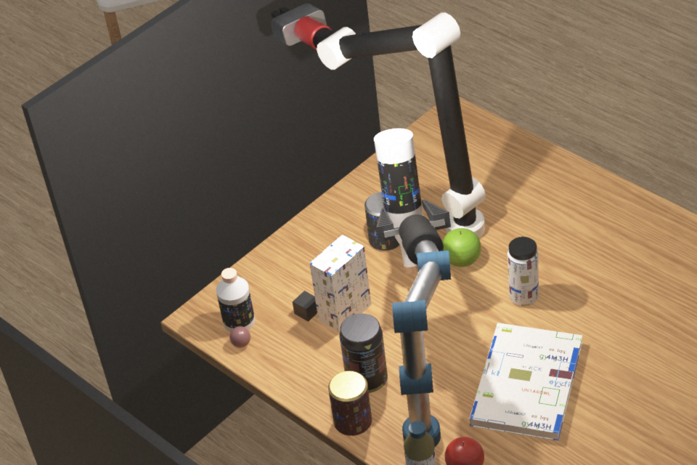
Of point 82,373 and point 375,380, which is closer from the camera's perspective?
point 375,380

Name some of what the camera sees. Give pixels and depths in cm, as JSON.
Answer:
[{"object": "box", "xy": [340, 282], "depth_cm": 310.8}, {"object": "cube", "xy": [305, 306], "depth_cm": 319.8}]

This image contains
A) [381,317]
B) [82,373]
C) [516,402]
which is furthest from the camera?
[82,373]

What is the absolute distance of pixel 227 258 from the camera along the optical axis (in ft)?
12.400

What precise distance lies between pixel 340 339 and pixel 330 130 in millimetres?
981

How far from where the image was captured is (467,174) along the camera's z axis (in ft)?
10.625

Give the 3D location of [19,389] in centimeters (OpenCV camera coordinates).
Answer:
(-61.8, 29.6, 296.5)

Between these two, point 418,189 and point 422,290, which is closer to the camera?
point 422,290

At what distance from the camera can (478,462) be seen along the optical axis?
2865 millimetres

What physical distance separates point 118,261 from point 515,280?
909 millimetres

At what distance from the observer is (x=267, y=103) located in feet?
11.928

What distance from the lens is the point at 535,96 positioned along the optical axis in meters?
4.882

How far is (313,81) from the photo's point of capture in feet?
12.233

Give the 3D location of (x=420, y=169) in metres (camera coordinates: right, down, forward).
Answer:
(0.161, -0.140, 3.518)

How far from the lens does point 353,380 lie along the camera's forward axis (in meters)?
2.949

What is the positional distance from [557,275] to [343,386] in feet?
1.868

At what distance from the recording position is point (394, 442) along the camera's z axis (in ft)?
9.756

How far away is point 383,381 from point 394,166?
1.373ft
